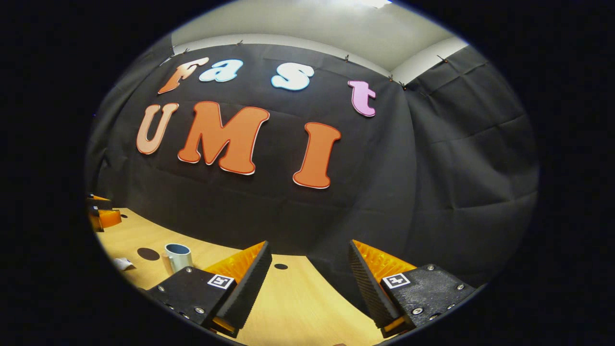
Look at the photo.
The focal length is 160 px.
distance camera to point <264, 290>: 309 mm
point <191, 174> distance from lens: 516 mm
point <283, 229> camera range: 620 mm
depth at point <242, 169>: 563 mm
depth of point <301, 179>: 619 mm
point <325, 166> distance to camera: 641 mm
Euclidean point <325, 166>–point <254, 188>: 306 mm
